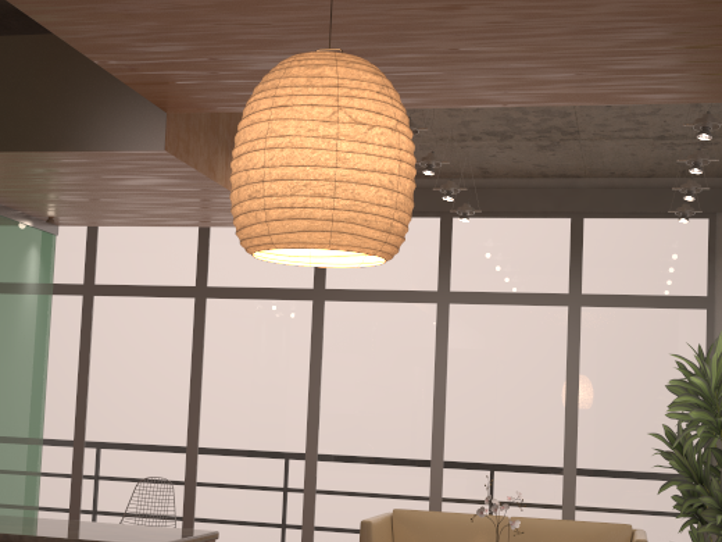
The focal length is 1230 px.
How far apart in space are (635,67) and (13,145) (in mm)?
2923

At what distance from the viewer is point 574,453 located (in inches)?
369

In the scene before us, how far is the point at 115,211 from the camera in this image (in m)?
7.42

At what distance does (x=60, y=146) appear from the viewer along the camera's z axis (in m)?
5.77

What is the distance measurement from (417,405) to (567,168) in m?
2.16

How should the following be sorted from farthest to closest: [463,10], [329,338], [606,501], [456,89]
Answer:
1. [329,338]
2. [606,501]
3. [456,89]
4. [463,10]

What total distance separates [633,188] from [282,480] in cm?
360

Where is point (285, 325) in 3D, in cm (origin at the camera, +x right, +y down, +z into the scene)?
(-62, 45, 1001)

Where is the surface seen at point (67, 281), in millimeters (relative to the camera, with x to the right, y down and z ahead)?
(-2536, 90, 10478)

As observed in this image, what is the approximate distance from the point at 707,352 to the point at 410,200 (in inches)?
280

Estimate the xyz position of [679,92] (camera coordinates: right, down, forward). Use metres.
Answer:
(1.28, -0.71, 5.03)

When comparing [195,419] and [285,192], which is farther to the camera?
[195,419]

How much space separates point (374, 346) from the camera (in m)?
9.83

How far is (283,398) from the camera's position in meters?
9.93

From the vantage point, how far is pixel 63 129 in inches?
228

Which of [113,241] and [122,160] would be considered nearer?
[122,160]

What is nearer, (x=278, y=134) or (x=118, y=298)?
(x=278, y=134)

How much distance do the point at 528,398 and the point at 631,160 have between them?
1970 millimetres

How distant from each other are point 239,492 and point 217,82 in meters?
5.44

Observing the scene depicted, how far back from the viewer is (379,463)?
9.70 meters

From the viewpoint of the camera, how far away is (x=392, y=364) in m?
9.78

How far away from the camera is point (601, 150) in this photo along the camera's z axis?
28.6 feet

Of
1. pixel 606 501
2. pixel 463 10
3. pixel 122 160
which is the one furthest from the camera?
pixel 606 501
